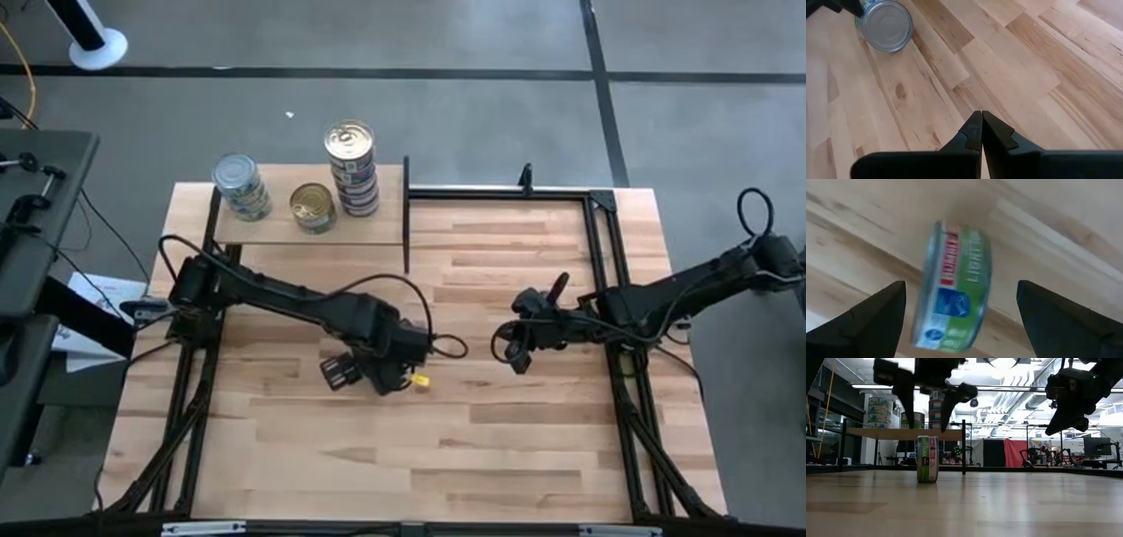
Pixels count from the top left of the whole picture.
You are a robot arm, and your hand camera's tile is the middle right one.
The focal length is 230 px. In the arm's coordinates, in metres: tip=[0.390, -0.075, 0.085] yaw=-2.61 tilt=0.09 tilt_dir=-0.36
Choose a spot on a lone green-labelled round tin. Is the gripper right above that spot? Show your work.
Lone green-labelled round tin: pixel (955, 291)
Where the gripper would land: (964, 277)
Offset right in the image ≈ -0.005 m
Offset up in the image ≈ -0.006 m
Image right, in the arm's axes = (cos(yaw), sin(yaw)) = (cos(-2.61), sin(-2.61)) = (-0.862, -0.507)
Image up, in the arm's axes = (-sin(yaw), cos(yaw)) = (0.507, -0.862)
Move = offset right × image right + offset up × image up = -0.005 × (-0.862, -0.507) + (-0.006) × (0.507, -0.862) = (0.001, 0.008) m
Goal = tip + move = (0.390, -0.075) + (0.001, 0.008) = (0.391, -0.067) m
Length of the move = √(0.001² + 0.008²) = 0.008 m
Lined up (within 0.02 m)? 0.008 < 0.02, so yes
